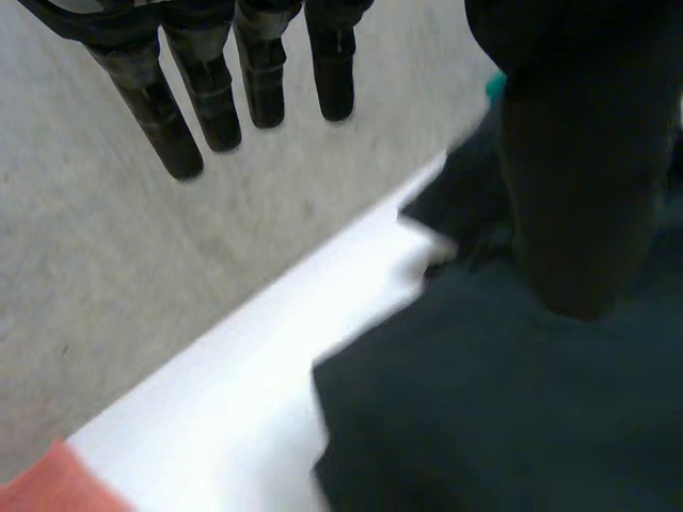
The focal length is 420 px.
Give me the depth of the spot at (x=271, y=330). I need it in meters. 0.533
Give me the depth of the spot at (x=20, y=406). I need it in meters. 0.528
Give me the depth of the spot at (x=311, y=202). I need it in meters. 0.756
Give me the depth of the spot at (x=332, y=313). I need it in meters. 0.490
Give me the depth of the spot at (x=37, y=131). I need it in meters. 0.530
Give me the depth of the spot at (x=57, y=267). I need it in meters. 0.545
